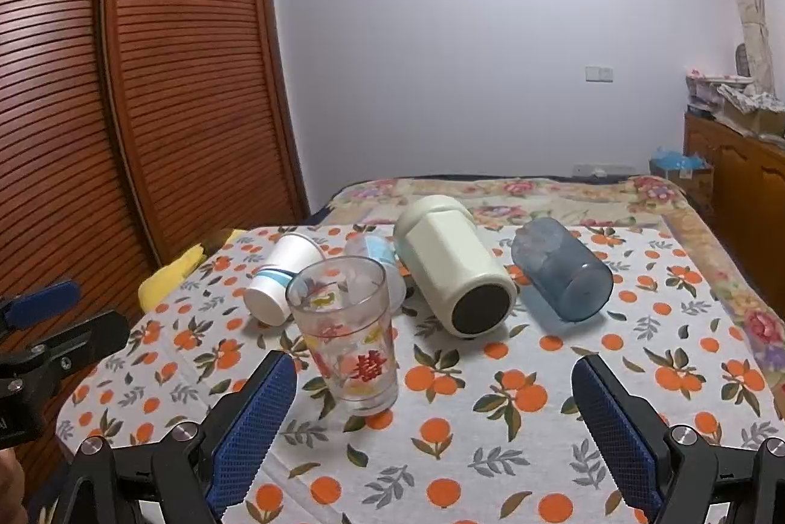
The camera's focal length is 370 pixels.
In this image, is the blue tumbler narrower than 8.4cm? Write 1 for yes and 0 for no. 1
